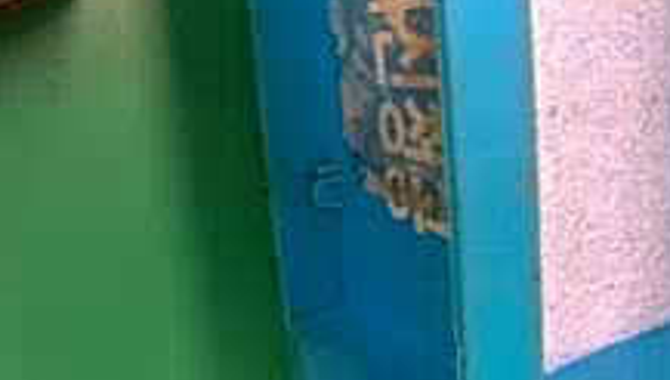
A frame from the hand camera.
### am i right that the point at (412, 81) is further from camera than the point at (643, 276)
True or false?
false

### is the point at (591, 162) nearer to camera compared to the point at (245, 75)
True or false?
false

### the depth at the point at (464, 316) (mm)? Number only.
139

